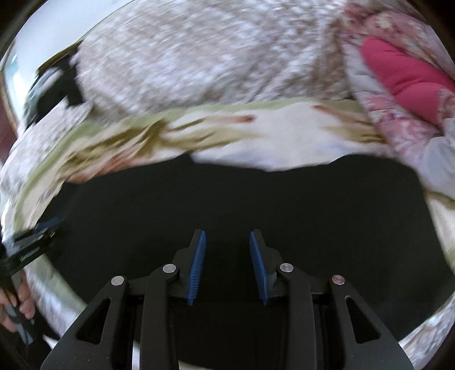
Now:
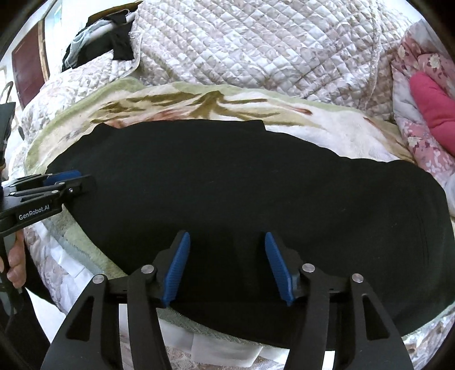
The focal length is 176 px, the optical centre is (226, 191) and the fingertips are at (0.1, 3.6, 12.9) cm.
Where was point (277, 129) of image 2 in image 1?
[208, 155]
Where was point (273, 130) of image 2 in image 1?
[202, 160]
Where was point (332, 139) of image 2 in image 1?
[271, 147]
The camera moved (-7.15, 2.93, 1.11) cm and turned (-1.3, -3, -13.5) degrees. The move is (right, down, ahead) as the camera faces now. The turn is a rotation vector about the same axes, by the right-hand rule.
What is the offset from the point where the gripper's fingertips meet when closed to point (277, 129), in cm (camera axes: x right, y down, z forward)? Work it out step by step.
Same point in image 1: (208, 155)
Lens distortion: too large to triangulate
Estimated depth: about 24.3 cm
Right of the camera: about 7.7 cm
Down from the camera: about -9.3 cm
Offset = (right, down, depth) - fingertips = (7.7, -9.3, 24.3) - (0.1, 3.6, 12.9) = (7.6, -12.9, 11.4) cm
If I closed now, would that point be between the fingertips? no
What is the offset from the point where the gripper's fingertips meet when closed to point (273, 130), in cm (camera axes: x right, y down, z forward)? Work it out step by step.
Same point in image 1: (202, 160)
Lens distortion: too large to triangulate
Estimated depth: about 24.2 cm
Right of the camera: about 7.0 cm
Down from the camera: about -8.9 cm
Offset = (right, down, depth) - fingertips = (7.0, -8.9, 24.2) - (0.1, 3.6, 12.9) = (6.9, -12.5, 11.3) cm
If I closed now, would that point be between the fingertips? no
